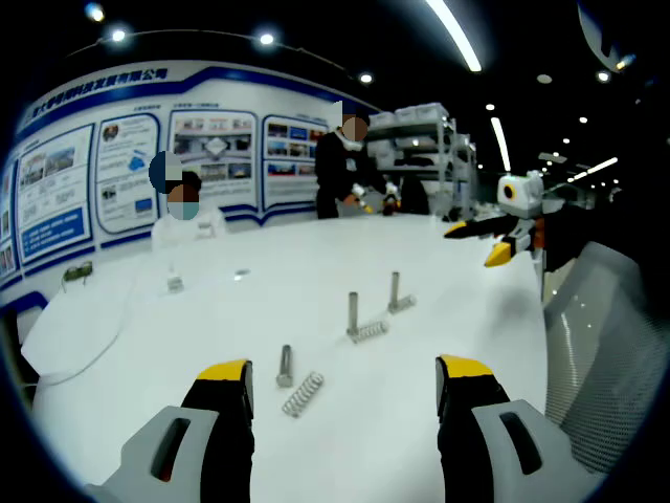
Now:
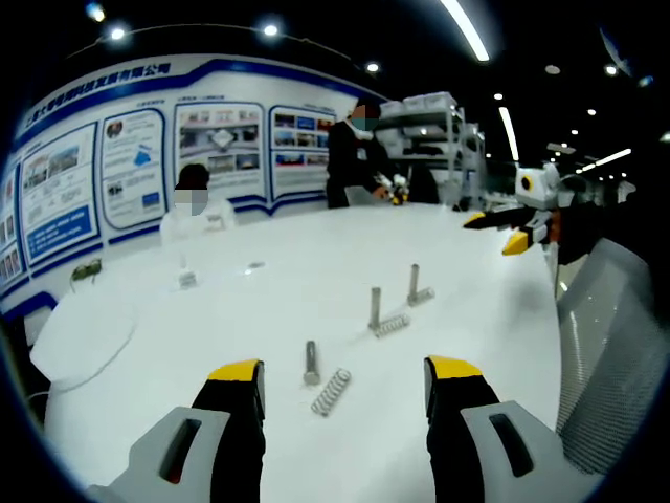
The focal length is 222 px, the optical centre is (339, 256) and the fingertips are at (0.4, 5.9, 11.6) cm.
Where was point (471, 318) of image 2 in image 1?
[453, 324]
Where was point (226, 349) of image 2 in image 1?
[209, 351]
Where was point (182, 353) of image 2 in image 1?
[167, 354]
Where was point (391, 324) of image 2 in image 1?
[368, 330]
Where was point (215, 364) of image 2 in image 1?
[201, 365]
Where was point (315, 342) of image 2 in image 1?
[291, 346]
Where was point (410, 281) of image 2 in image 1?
[391, 288]
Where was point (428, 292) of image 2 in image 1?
[410, 300]
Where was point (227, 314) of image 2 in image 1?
[211, 318]
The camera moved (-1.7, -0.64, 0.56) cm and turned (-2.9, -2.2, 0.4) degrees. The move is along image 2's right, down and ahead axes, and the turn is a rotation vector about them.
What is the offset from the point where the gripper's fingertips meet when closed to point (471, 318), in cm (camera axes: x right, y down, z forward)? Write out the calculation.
In image 1: (453, 324)
Lens distortion: too large to triangulate
Estimated depth ≈ 27.4 cm
Right of the camera ≈ 19.1 cm
Down from the camera ≈ 8.9 cm
Offset = (right, down, depth) - fingertips = (19.1, 8.9, 27.4) - (0.4, 5.9, 11.6) = (18.7, 3.0, 15.8) cm
If I closed now, would that point be between the fingertips? no
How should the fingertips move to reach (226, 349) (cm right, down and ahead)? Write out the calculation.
In image 1: (209, 351)
Lens distortion: too large to triangulate
Estimated depth ≈ 23.3 cm
Right of the camera ≈ -14.0 cm
Down from the camera ≈ 11.5 cm
Offset = (right, down, depth) - fingertips = (-14.0, 11.5, 23.3) - (0.4, 5.9, 11.6) = (-14.4, 5.6, 11.7) cm
If I closed now, would that point be between the fingertips? no
